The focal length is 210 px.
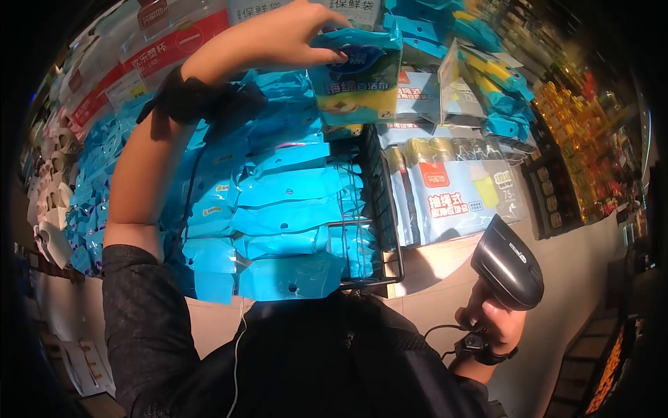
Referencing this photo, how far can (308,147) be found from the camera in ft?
0.878

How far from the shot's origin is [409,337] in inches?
10.15

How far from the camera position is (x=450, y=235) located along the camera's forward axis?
255mm

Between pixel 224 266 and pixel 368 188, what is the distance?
32.1 cm

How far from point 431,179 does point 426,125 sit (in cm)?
12.6

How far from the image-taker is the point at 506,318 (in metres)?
0.149

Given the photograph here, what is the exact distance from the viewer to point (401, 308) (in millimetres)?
1344

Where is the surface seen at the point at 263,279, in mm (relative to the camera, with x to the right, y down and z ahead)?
(-88, 75, 231)

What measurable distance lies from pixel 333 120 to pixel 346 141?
20.6cm

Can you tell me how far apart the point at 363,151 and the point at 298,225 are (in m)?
0.288

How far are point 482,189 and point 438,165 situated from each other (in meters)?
0.080

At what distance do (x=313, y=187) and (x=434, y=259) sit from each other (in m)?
0.291

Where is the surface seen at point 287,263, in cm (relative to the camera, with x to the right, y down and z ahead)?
(-6.0, 5.7, 24.5)

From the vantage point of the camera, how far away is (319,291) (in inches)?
8.91

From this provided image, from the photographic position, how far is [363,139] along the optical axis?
0.467 m

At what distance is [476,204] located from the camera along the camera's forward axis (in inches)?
10.26

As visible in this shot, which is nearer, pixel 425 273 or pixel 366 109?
pixel 366 109

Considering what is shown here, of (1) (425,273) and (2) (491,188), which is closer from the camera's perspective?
(2) (491,188)

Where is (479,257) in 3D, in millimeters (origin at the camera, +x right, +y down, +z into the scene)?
(116, 34, 145)

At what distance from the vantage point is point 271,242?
0.801ft

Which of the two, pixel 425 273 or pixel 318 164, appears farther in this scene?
pixel 425 273
